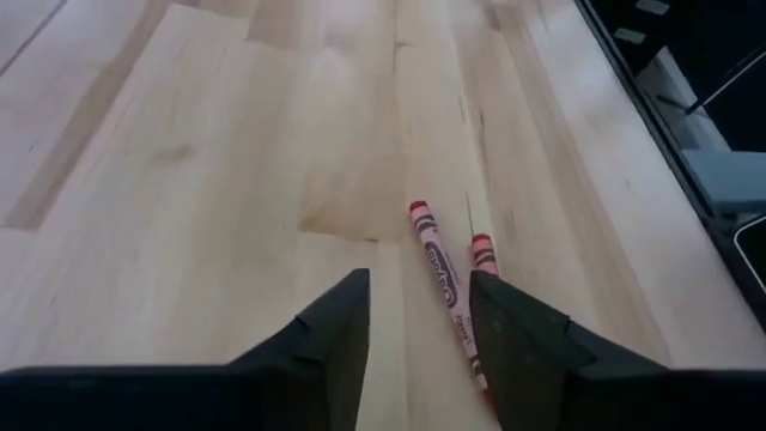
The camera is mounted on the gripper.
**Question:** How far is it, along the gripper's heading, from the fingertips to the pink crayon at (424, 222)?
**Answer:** 0.061 m

